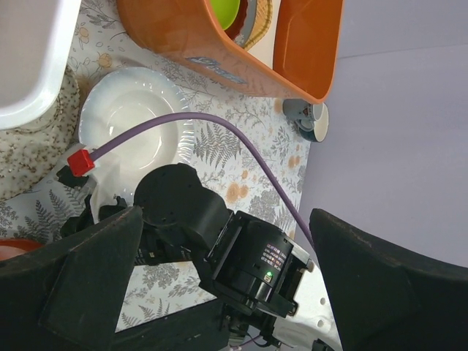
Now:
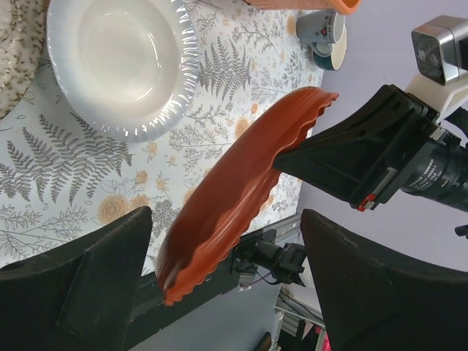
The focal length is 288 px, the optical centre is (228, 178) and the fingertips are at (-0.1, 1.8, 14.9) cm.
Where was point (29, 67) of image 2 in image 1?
[62, 145]
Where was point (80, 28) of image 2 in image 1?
[104, 116]
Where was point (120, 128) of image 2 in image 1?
[124, 189]
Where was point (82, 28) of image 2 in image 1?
[105, 116]
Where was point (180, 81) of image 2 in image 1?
[178, 154]
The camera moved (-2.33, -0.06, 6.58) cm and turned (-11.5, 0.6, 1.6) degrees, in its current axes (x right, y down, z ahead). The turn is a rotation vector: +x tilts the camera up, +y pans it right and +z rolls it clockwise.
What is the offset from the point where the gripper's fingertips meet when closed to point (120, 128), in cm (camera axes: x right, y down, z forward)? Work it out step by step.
Match in image 1: (124, 189)
Lens distortion: small
With the camera's turn undone = (124, 189) rotated by (11.5, -0.6, -1.6) degrees = (119, 134)
Shift in y = 134 - 128 = 6 px, too small to triangulate
Depth by eye: about 30.6 cm
Right of the camera = (x - centre x) * depth / focal length = (120 - 228) * 30.6 / 288 = -11.5 cm
Down from the camera = (y - centre y) * depth / focal length = (128 - 178) * 30.6 / 288 = -5.3 cm
From the fingertips = (right, down, depth) - fingertips = (-11.5, -5.3, 30.6) - (-0.1, 1.8, 14.9) = (-11.4, -7.1, 15.7) cm
Between the fingers? no
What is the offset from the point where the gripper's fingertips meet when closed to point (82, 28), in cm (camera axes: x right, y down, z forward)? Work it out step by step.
Match in image 1: (105, 116)
Lens distortion: small, but the shift is too small to rely on once the turn is undone
Depth by eye: about 26.8 cm
Right of the camera: about -13.7 cm
Down from the camera: about -14.2 cm
From the fingertips = (right, down, depth) - fingertips = (-13.7, -14.2, 26.8) - (-0.1, 1.8, 14.9) = (-13.6, -16.0, 11.9) cm
Between the fingers? no
